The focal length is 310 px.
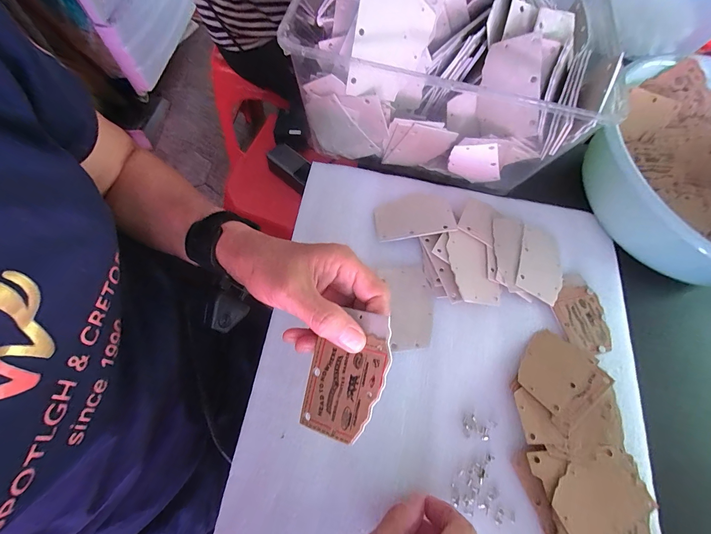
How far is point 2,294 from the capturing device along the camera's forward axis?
6.25 inches

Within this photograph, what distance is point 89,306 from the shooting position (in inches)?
8.32

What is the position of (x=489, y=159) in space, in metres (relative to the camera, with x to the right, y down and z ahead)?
(0.142, -0.115, 0.332)

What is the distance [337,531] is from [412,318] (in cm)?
18.7

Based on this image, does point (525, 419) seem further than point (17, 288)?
Yes

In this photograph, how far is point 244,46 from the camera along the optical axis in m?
0.73

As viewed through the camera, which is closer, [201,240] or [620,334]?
[201,240]

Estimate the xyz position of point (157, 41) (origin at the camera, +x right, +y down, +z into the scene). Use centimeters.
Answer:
(-84.7, -96.4, 133.6)

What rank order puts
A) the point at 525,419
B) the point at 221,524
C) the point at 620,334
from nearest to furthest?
the point at 221,524 → the point at 525,419 → the point at 620,334

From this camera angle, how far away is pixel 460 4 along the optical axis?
1.018ft

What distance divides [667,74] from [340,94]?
0.41m

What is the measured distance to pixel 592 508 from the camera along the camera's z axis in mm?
249

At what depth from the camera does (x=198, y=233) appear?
0.26 metres

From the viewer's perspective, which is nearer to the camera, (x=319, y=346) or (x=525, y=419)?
(x=319, y=346)

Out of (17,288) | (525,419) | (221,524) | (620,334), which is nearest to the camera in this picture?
(17,288)

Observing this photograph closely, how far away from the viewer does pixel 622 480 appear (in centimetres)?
26.0

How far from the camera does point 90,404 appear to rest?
0.702 feet

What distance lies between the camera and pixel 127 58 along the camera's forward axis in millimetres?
1152

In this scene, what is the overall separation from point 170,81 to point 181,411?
157.6 centimetres

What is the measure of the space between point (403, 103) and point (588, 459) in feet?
1.23

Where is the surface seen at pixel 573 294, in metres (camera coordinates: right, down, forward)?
(0.237, 0.029, 0.339)

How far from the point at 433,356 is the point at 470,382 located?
0.04 m

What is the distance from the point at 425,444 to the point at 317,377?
0.433ft
